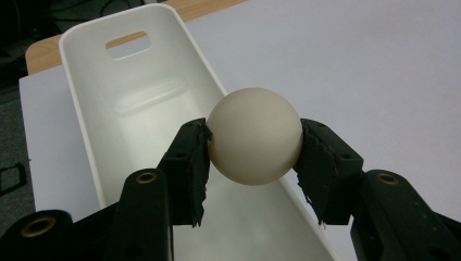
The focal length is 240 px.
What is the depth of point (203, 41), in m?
0.33
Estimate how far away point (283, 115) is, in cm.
9.1
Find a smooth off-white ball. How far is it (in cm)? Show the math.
Location: (253, 122)
Opposite edges: (212, 136), (301, 136)
Span in the image = 301 - 212 = 89 px
True span: about 3.5 cm
Distance = focal length * true span / span in the image = 240 * 3.5 / 89 = 9.4 cm
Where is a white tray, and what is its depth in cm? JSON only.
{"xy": [146, 87], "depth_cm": 27.2}
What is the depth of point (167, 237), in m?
0.05
